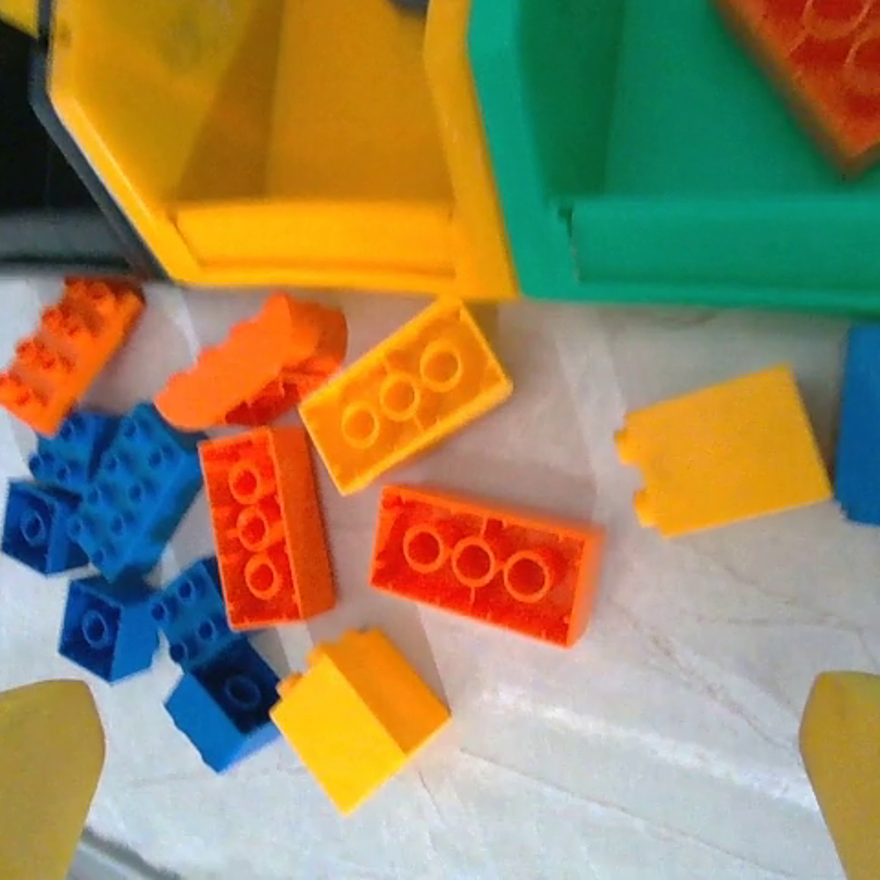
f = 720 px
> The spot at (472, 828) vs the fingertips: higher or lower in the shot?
Lower
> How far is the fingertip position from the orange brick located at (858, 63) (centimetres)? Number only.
16.3
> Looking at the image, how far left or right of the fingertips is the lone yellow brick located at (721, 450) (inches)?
right by 2.5
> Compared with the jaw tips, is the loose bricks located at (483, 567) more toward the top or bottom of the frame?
Top
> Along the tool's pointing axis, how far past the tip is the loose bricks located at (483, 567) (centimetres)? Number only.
10.4
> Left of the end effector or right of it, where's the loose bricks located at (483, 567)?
right
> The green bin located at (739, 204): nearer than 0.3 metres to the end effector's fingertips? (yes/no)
Yes
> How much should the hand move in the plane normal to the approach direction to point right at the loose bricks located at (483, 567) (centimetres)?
right by 1.1; down by 5.2
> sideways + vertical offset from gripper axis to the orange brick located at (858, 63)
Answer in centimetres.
right by 9.1; up by 7.8
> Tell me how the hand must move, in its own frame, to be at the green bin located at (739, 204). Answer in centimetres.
right by 6.1; up by 5.1; forward by 8.7
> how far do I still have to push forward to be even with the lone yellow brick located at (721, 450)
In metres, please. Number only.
0.080
